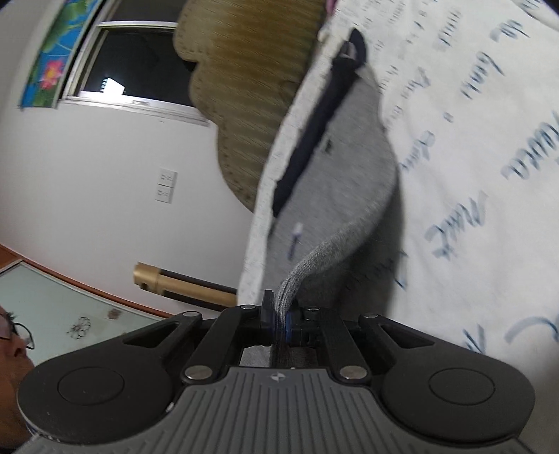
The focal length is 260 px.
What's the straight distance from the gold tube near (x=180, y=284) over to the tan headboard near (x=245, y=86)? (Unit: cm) 101.9 centimeters
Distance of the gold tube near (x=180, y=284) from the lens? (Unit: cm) Somewhere near 117.0 centimeters.
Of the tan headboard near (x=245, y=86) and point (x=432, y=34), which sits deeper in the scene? The tan headboard near (x=245, y=86) is the farther one.
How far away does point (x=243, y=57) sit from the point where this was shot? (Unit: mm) Roughly 1135 millimeters.
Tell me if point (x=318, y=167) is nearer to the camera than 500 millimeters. Yep.
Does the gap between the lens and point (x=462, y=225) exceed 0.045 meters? Yep.
